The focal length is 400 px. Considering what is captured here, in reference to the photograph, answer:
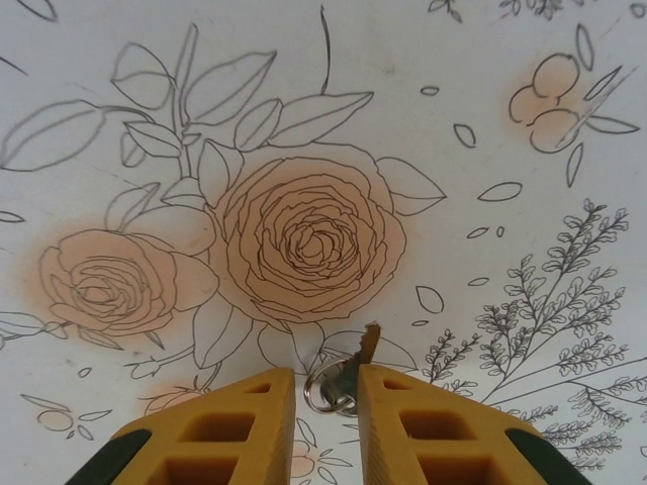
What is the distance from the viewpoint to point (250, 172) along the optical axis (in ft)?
0.24

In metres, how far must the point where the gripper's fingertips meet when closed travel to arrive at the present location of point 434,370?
0.03

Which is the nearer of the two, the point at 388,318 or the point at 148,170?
the point at 148,170

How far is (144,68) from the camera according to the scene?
0.206ft

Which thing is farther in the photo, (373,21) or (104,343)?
(104,343)

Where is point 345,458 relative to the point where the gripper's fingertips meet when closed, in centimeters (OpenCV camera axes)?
(0.5, 2.9, 2.2)

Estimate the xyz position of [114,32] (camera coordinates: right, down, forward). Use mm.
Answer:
(-32, -32, 60)

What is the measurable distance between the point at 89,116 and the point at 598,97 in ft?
0.29

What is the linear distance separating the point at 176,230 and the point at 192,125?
0.068 ft

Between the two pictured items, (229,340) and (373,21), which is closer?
(373,21)

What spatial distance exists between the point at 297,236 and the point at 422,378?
0.05 metres

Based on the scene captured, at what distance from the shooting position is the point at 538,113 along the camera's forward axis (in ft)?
0.24

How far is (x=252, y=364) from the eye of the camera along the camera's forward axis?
94 millimetres

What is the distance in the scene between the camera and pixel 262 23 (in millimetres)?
62

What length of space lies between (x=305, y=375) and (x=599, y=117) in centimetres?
8.3

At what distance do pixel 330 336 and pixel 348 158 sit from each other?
0.04m

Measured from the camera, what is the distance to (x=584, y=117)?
7.4cm

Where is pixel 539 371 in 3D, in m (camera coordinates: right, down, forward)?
(0.057, 0.035, 0.106)

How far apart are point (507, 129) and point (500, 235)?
2.3 centimetres

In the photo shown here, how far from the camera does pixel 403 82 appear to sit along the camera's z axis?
6.8cm

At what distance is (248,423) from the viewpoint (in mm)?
73

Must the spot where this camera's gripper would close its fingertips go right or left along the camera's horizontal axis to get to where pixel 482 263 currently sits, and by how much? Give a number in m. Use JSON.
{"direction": "right", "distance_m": 0.034}

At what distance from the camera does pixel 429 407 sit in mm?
72

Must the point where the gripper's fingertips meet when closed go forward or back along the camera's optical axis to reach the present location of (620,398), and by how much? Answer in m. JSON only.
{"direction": "forward", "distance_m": 0.021}

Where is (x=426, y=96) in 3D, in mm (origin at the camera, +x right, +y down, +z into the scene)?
(18, -25, 69)
